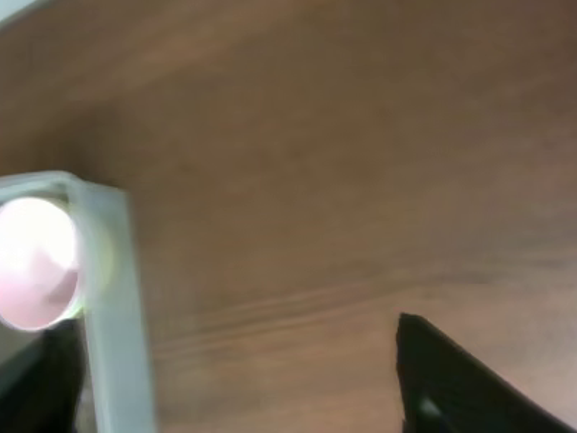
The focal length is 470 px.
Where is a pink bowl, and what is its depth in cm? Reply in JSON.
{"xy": [29, 273], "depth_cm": 43.4}
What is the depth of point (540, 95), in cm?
35.8
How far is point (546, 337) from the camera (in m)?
0.34
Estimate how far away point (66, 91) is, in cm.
51.4
